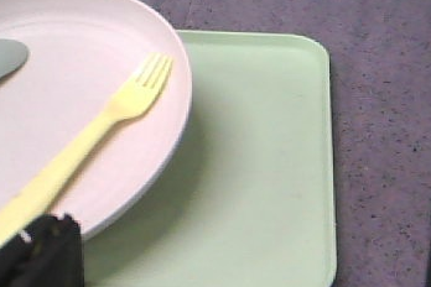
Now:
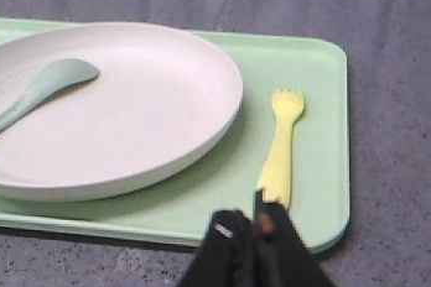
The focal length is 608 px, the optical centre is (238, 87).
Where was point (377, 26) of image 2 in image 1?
[360, 11]
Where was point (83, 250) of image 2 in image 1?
out of view
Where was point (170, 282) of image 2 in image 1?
out of view
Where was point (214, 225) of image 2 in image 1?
on the gripper
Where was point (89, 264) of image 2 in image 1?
out of view
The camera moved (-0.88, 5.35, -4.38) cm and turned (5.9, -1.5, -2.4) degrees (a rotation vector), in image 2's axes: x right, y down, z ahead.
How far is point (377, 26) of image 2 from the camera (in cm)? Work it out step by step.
Same point in image 1: (360, 11)
Lens distortion: small
With the camera's turn undone = (360, 11) rotated by (-5.9, 1.5, 2.4) degrees = (377, 79)
Shift in y = 79 - 26 = 53 px
Pixels from centre = 79 - 87 = -8 px
Depth = (focal length · move down - pixels from centre · move ahead) / shift = (608 · 5.35 - (-8) · (-4.38)) / 53 = (3252.8 - 35.04) / 53 = 3217.76 / 53 = 60.7 cm
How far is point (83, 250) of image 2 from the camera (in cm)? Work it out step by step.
Same point in image 1: out of view, so can't triangulate
Depth by eye ≈ 34.6 cm
